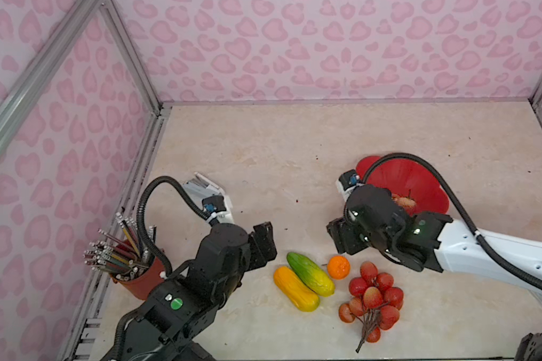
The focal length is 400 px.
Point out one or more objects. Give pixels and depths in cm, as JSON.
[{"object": "red lychee bunch fake fruit", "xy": [374, 302], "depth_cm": 76.6}]
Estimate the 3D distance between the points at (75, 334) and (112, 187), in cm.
35.2
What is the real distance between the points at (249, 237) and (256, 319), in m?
0.261
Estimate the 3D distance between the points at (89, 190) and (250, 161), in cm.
38.9
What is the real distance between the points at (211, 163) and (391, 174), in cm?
49.0
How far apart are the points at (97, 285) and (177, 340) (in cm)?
53.4
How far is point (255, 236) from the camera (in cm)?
69.0
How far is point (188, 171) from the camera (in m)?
1.075
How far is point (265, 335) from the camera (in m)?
0.803
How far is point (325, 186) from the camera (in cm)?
104.1
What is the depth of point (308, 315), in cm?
83.4
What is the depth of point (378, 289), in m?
0.790
